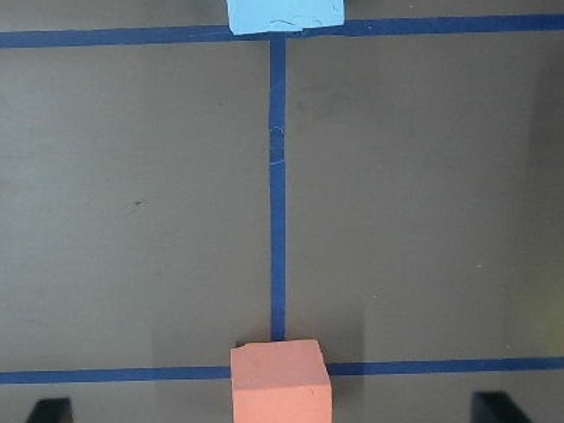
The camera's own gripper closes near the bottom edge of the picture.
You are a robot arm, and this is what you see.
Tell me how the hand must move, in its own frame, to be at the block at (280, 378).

Right: 26 mm, down: 98 mm, forward: 242 mm.

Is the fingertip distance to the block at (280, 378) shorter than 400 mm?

Yes.

